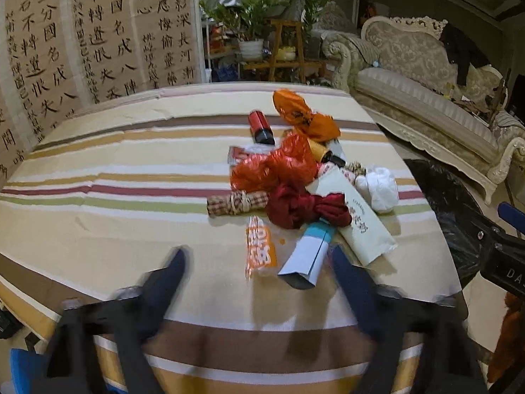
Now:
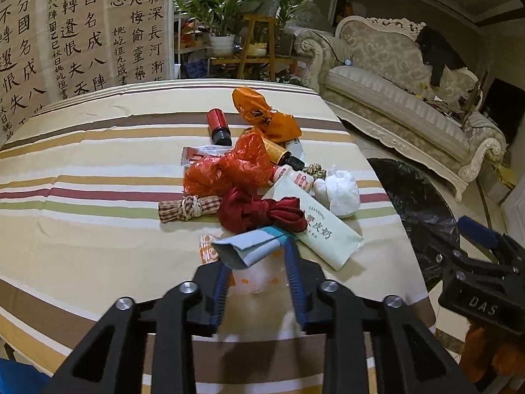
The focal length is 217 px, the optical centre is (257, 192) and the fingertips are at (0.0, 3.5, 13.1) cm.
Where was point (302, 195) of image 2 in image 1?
[348, 190]
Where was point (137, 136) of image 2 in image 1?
[179, 137]
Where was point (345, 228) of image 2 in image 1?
[379, 225]
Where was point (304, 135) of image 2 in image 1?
[343, 135]
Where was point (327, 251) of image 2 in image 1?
[360, 245]
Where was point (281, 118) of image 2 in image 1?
[321, 119]
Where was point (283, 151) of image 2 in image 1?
[325, 150]
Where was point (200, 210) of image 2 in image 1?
[248, 205]
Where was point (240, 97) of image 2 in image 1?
[280, 99]
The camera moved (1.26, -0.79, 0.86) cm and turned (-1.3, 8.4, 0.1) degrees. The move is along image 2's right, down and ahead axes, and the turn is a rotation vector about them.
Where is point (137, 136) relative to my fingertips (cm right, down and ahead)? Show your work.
In image 1: (179, 137)
Lens distortion: too large to triangulate
Depth by eye ≈ 25.0 cm
Right of the camera ≈ -16.1 cm
Down from the camera ≈ -7.4 cm
From the fingertips = (right, down, depth) − fingertips = (-16.1, -7.4, 25.0) − (0.0, 3.5, 13.1) = (-16.1, -10.9, 11.9) cm
Is that point where the fingertips would close? no
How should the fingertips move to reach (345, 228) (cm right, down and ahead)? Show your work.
In image 1: (379, 225)
Lens distortion: too large to triangulate
Depth by eye ≈ 15.9 cm
Right of the camera ≈ 6.9 cm
Down from the camera ≈ 2.8 cm
From the fingertips = (right, down, depth) − fingertips = (6.9, 2.8, 15.9) − (0.0, 3.5, 13.1) = (6.9, -0.7, 2.8) cm
Is that point where the fingertips would close? no
